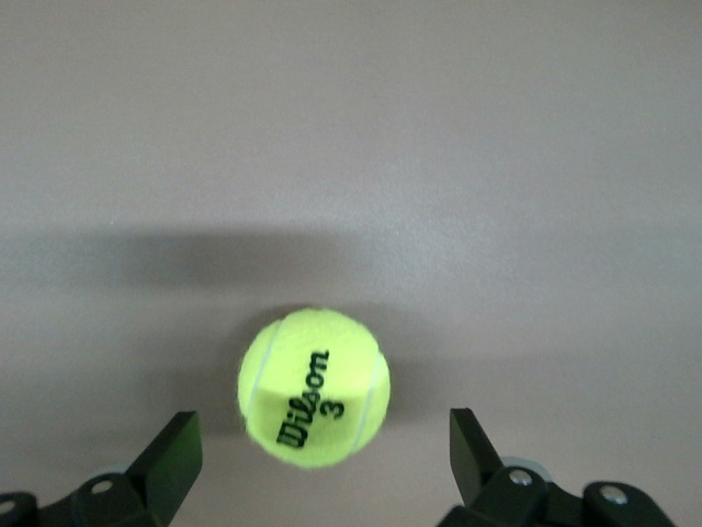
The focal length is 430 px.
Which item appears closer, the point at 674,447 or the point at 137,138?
the point at 137,138

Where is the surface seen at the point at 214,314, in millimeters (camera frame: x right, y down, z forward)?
(-69, 25, 211)

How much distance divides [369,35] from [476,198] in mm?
99

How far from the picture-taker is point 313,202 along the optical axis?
0.214m

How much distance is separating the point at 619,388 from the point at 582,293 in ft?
0.188

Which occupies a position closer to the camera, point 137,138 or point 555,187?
point 137,138

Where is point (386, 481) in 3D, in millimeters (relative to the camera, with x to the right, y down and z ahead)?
(17, 114, 222)

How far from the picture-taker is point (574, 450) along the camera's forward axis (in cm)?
23.1

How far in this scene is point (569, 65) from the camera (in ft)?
0.734

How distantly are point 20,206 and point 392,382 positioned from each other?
20.1 centimetres

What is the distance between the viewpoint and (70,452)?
0.207 meters

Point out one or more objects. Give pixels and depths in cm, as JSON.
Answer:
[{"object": "tennis ball", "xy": [315, 387], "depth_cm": 16.2}]

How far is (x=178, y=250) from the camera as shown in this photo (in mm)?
208

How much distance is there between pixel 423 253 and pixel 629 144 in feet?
0.420

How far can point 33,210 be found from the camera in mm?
202

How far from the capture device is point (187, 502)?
0.699 feet

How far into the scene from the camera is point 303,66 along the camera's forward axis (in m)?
0.211

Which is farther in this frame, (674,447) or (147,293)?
(674,447)
